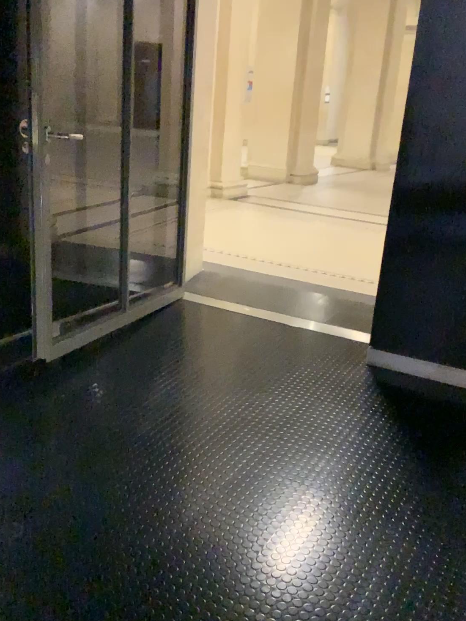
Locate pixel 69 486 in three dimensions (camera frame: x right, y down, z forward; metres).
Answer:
(-0.59, 0.63, 2.45)

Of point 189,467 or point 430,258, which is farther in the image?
point 430,258

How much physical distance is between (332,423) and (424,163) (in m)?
1.31

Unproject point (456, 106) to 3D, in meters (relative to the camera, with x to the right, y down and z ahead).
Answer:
(1.02, -0.93, 3.06)

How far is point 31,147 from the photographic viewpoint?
9.59 feet

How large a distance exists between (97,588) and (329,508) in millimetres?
844

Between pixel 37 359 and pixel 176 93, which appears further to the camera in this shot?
pixel 176 93

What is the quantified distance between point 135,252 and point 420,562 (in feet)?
7.52

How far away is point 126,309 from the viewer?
12.4 ft

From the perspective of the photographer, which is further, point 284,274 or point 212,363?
point 284,274

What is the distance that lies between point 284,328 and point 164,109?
4.73 feet

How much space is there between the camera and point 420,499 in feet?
8.06

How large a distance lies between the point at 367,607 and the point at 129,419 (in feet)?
4.34

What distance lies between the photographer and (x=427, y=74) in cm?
308

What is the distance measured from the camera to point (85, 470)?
2.54 metres

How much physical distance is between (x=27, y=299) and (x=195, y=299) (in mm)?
1424

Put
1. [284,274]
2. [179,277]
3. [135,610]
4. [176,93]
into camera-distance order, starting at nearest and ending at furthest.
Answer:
[135,610], [176,93], [179,277], [284,274]

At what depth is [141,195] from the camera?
3704mm

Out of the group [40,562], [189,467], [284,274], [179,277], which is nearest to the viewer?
[40,562]

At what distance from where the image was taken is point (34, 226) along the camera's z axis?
3.03m

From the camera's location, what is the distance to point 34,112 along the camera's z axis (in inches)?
115

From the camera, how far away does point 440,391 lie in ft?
10.8

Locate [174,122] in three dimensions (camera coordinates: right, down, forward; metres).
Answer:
(-0.35, -1.11, 4.00)
